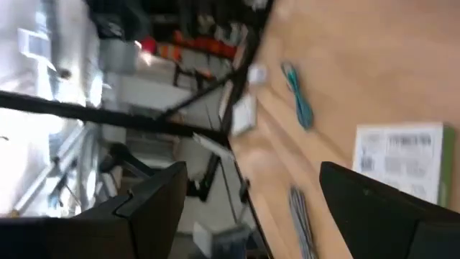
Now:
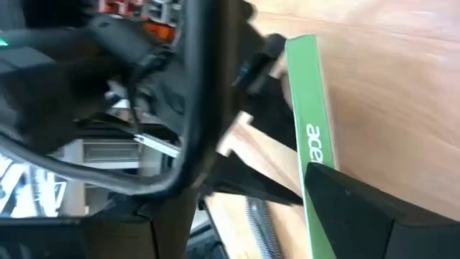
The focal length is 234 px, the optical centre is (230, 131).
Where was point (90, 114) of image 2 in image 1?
moved
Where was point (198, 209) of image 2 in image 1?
[242, 204]
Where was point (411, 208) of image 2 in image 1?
on the gripper
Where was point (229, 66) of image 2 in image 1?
moved
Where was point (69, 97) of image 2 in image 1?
moved
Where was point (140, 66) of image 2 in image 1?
moved
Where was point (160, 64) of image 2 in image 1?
moved
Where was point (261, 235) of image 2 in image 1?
[298, 217]
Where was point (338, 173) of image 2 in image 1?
on the gripper
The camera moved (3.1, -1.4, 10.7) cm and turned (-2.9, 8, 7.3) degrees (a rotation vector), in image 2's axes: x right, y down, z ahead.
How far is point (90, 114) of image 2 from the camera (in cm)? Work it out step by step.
Same point in image 1: it moved, so can't triangulate
Depth by eye ≈ 14.5 cm
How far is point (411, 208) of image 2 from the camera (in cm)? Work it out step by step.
Same point in image 1: it moves with the camera, so can't triangulate
Depth by eye ≈ 6.3 cm
